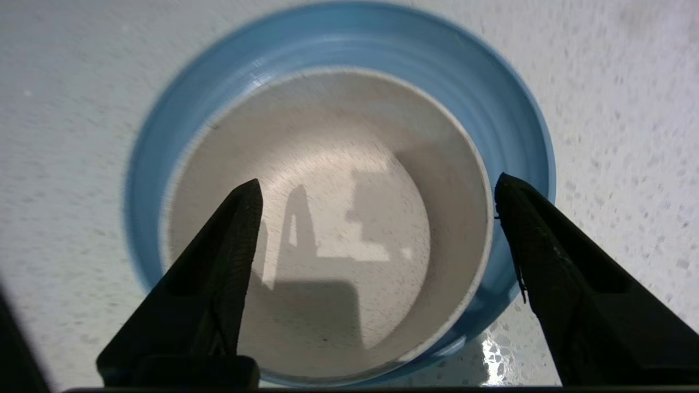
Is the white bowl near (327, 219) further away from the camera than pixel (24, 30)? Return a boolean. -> False
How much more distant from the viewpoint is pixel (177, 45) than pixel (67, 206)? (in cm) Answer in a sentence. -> In this image, pixel (177, 45) is behind pixel (67, 206) by roughly 5.0 cm.
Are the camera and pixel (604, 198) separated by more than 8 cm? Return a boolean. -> True
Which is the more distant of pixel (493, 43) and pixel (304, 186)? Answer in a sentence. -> Comparing pixel (304, 186) and pixel (493, 43), the more distant object is pixel (493, 43).
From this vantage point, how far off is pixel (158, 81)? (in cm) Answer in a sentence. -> The distance from the camera to pixel (158, 81) is 24.4 cm.
